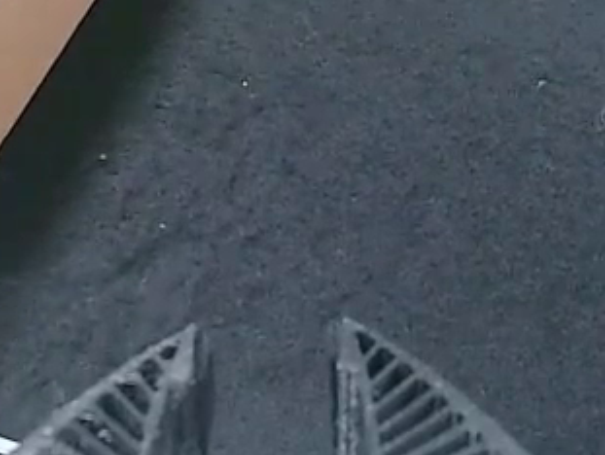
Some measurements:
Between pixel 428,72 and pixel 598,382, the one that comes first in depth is pixel 598,382.
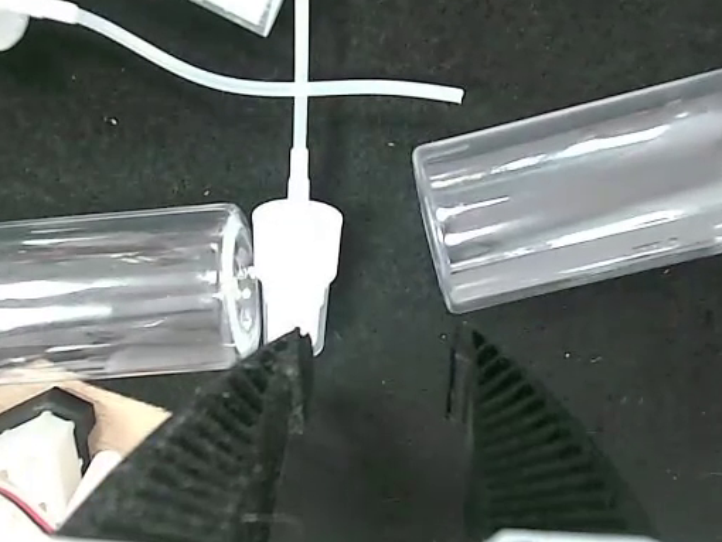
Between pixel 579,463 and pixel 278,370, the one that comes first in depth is pixel 579,463.
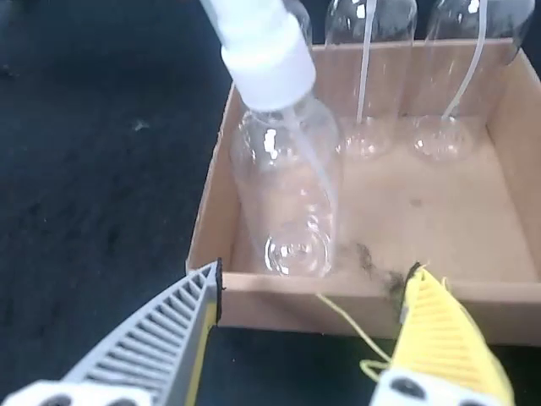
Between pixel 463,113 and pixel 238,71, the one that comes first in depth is pixel 238,71.
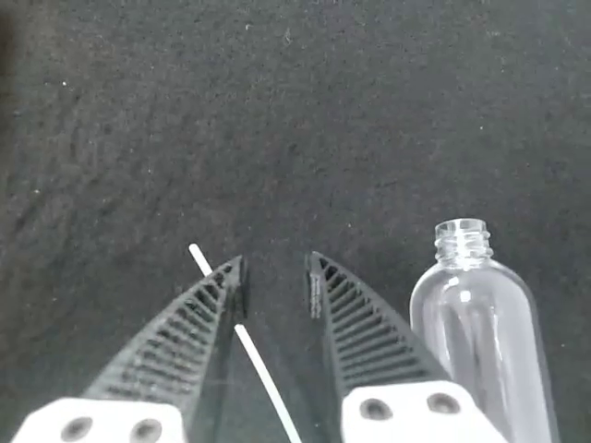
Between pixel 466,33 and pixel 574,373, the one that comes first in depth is pixel 574,373.
